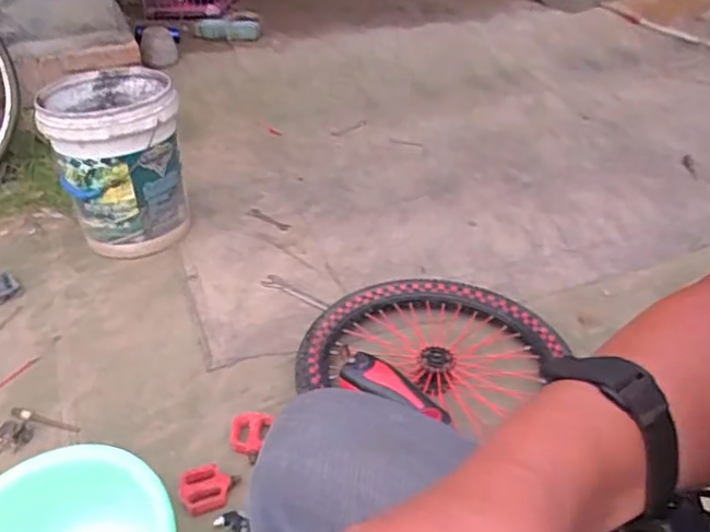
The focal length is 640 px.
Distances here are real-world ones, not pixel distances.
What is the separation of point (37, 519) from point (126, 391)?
1.096 feet

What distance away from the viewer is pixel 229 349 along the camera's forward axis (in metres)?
1.25

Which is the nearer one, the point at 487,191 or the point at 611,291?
the point at 611,291

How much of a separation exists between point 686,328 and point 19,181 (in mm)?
1887

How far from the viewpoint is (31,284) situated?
4.795 feet

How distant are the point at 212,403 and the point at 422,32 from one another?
189.0 cm

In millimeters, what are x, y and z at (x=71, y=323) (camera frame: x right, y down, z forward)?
(-586, 120, 1294)

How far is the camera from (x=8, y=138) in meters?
1.96

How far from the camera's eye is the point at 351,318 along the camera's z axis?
1238 millimetres

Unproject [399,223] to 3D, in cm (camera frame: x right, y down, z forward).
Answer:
(11.4, -11.0, 167.7)

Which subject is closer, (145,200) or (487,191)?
(145,200)

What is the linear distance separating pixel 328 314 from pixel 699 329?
0.94 metres

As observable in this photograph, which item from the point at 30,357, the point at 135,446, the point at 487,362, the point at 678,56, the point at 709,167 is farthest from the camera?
the point at 678,56

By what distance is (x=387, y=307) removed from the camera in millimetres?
1280

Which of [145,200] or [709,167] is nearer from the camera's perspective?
[145,200]

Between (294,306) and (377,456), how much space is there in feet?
3.10

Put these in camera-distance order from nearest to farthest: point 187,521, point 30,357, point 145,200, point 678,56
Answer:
1. point 187,521
2. point 30,357
3. point 145,200
4. point 678,56

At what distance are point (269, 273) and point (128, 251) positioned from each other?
375 mm

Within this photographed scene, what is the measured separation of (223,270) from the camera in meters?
1.50

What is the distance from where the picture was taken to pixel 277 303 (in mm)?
1368

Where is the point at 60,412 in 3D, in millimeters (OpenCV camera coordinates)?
(-526, 262, 1111)

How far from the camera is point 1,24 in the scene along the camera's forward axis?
6.507 ft

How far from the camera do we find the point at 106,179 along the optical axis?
1.42 meters
